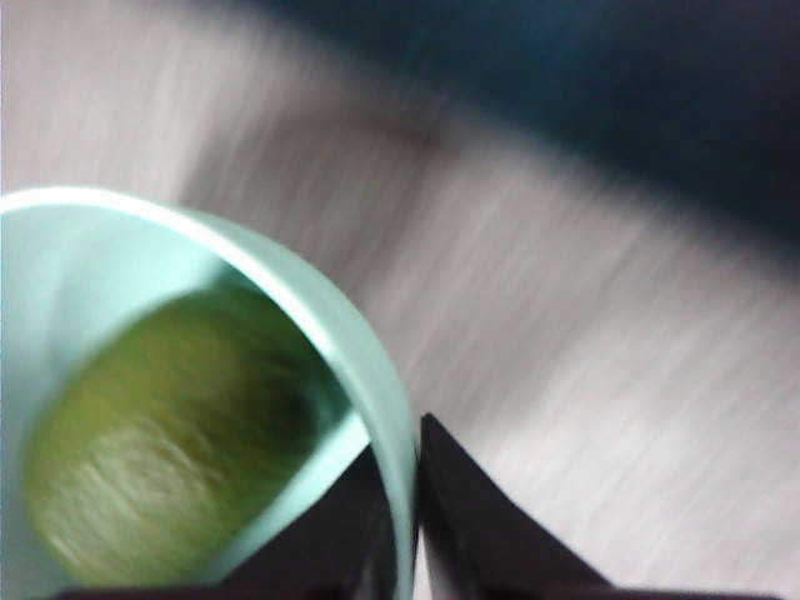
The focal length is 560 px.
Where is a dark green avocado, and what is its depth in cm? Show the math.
Pixel: (161, 438)
Endpoints: (92, 357), (252, 521)
Apparent size = √((252 − 92)² + (521 − 357)²) = 229 px
True size ≈ 5.2 cm
Distance from the camera = focal length × true size / apparent size = 560 × 5.2 / 229 = 12.7 cm
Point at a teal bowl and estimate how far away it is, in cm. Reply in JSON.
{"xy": [311, 311], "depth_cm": 9.2}
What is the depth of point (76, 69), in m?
0.162
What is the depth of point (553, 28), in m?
0.131
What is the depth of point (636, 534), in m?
0.160
